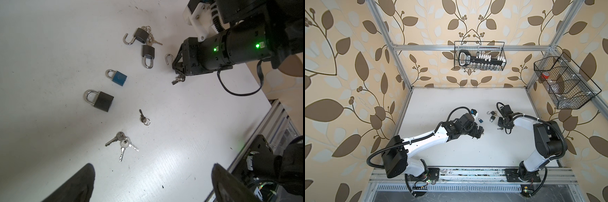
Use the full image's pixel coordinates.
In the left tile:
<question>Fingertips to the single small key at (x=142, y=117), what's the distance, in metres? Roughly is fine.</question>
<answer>0.17 m</answer>
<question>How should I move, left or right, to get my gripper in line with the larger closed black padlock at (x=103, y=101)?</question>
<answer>Left</answer>
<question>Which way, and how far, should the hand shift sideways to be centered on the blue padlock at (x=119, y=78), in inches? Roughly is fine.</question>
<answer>Left 3 in</answer>
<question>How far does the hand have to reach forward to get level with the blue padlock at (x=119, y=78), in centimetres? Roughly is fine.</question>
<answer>19 cm</answer>
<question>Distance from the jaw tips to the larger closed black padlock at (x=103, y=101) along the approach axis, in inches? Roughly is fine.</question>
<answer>6 in</answer>
